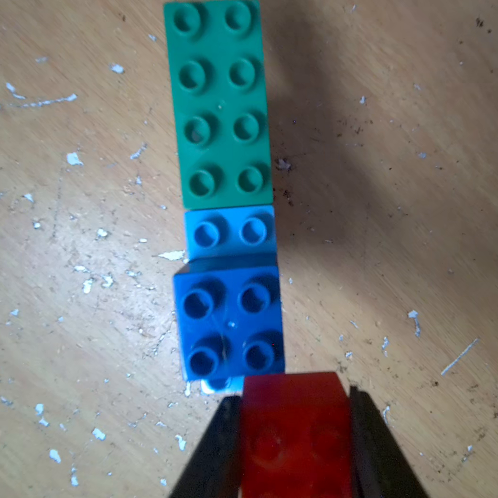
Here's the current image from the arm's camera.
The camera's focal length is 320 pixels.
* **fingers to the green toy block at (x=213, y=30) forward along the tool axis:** 60 mm
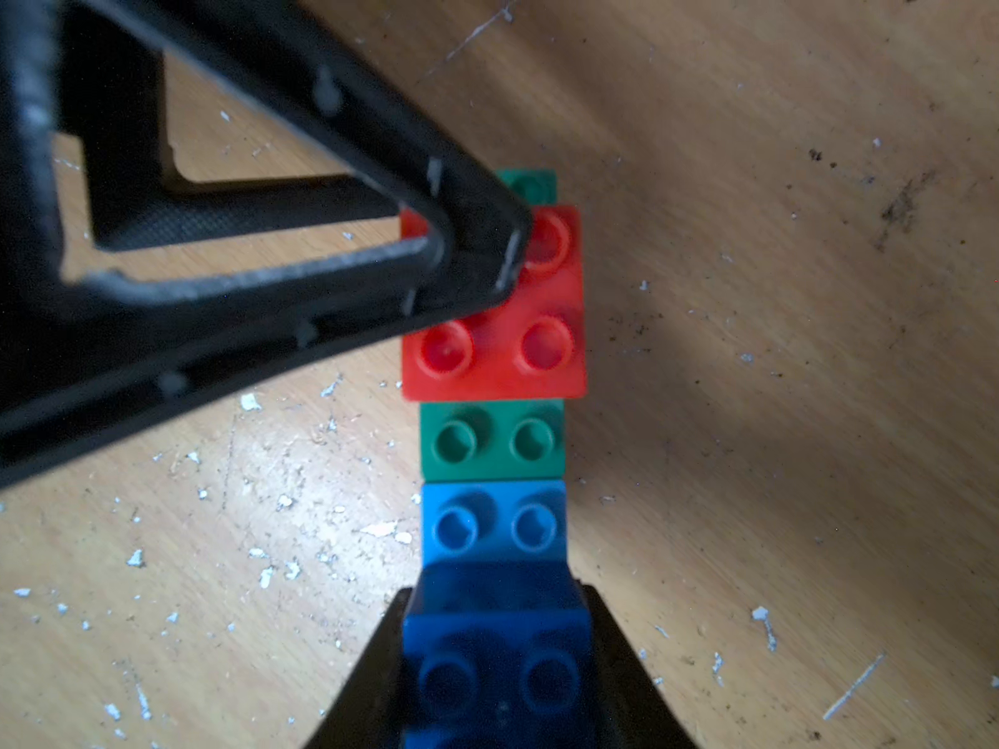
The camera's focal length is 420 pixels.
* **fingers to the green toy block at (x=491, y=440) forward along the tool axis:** 9 mm
